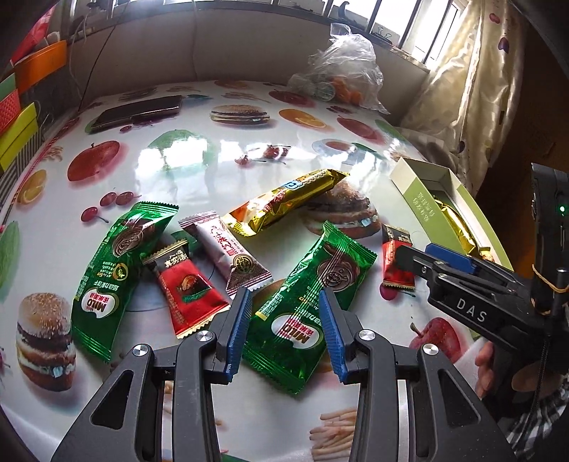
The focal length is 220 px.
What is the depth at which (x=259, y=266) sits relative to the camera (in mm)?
147

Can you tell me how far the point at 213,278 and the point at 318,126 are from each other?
296 millimetres

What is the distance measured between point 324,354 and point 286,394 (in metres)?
0.04

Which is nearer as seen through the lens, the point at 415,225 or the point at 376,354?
the point at 376,354

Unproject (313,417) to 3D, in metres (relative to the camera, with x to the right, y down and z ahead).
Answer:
(0.020, 0.115, 0.106)

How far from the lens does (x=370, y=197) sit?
0.784 ft

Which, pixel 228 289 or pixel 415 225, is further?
pixel 415 225

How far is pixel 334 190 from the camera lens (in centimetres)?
22.9

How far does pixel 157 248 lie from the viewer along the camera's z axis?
14.8 centimetres

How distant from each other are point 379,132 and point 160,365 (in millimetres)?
487

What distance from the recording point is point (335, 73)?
0.37 m

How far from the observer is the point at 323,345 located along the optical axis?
0.415 feet

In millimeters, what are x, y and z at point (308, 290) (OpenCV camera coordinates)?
(17, 34, 141)

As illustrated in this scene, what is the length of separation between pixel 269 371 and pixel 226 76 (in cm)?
58.7

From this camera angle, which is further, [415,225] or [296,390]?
[415,225]

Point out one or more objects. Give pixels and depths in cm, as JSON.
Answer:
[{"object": "green Milo packet", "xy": [309, 302], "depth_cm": 13.7}, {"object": "table", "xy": [221, 149], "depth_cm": 23.2}]

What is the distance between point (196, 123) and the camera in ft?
0.86

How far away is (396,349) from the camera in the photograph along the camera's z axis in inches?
2.72
